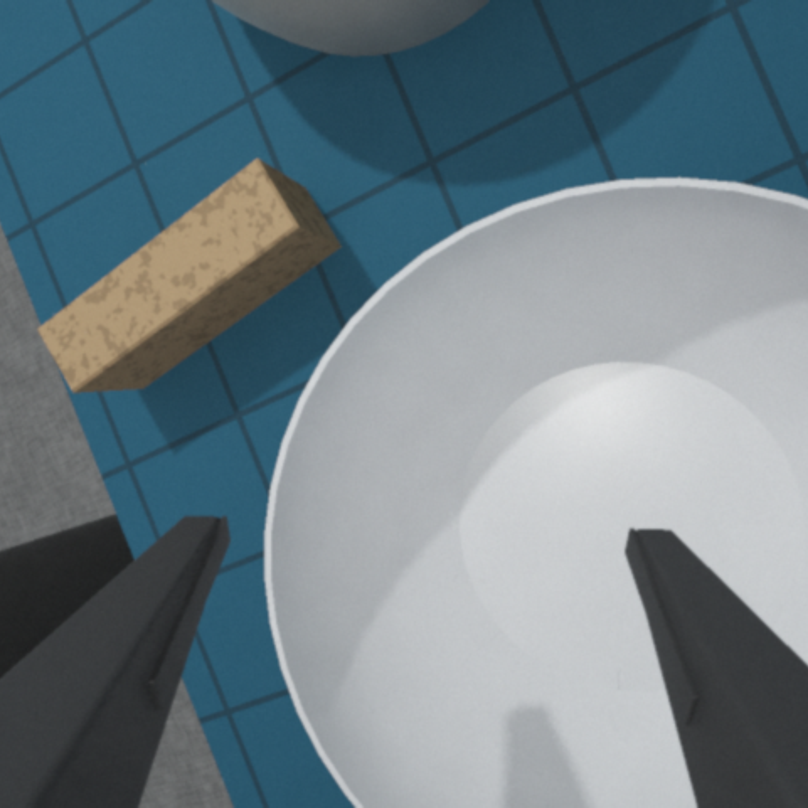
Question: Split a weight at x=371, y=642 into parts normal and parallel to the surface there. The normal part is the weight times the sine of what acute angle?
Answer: 35 degrees

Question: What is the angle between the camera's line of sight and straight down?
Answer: 16 degrees

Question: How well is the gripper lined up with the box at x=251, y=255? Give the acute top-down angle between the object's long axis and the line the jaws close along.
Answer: 34 degrees

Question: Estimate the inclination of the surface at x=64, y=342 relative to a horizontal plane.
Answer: 0 degrees

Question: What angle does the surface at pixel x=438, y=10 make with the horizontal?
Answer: 79 degrees

